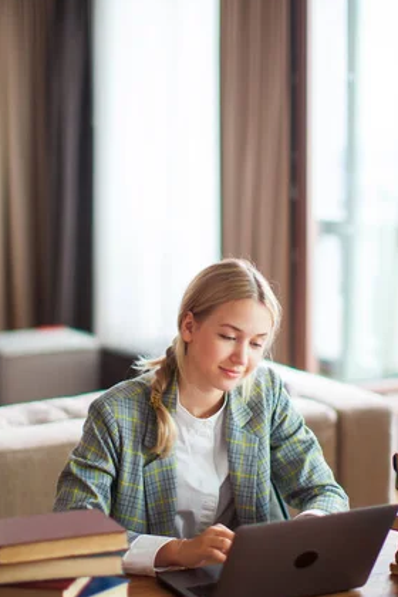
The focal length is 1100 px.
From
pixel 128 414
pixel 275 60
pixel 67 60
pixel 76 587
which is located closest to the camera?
pixel 76 587

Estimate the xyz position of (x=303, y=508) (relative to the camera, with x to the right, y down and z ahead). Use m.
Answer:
(0.20, 0.40, 2.08)

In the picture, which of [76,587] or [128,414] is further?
[128,414]

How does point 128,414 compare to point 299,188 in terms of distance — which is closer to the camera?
point 128,414

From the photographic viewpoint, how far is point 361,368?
4.91 metres

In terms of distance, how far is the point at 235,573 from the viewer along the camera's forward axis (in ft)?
5.00

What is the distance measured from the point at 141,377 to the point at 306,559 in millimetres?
600

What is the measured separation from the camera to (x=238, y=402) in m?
2.10

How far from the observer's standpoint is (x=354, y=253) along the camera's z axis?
4.83 meters

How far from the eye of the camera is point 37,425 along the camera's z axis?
2.85m

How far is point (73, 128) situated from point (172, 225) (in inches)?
46.4

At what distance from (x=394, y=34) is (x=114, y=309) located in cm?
241

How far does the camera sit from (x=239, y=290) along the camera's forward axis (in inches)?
78.8

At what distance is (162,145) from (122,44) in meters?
0.70

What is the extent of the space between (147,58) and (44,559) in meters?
4.79

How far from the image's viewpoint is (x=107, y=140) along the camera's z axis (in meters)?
6.30

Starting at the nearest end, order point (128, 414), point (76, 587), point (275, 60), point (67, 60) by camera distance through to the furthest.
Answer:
point (76, 587) → point (128, 414) → point (275, 60) → point (67, 60)

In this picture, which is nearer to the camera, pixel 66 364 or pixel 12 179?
pixel 66 364

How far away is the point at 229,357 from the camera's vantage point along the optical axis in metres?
1.98

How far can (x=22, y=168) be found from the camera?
6.69 meters

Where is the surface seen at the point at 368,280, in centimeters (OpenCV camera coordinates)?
(75, -8, 483)

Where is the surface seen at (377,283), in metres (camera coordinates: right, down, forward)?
(0.78, -0.07, 4.82)

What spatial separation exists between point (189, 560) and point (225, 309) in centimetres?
48
